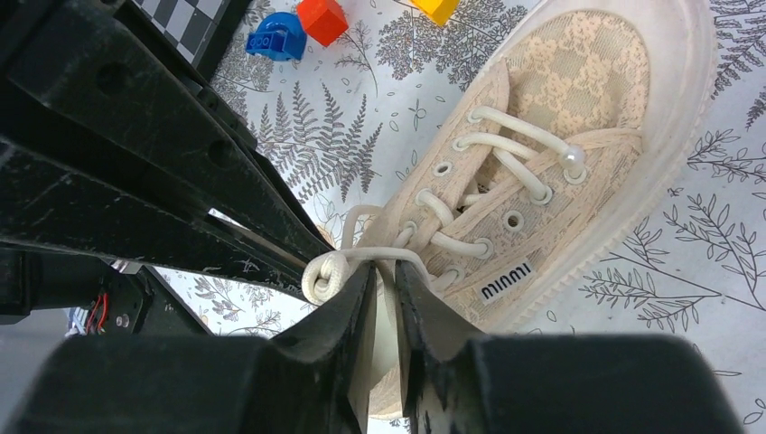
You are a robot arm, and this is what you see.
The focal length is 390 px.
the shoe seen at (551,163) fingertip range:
79mm.
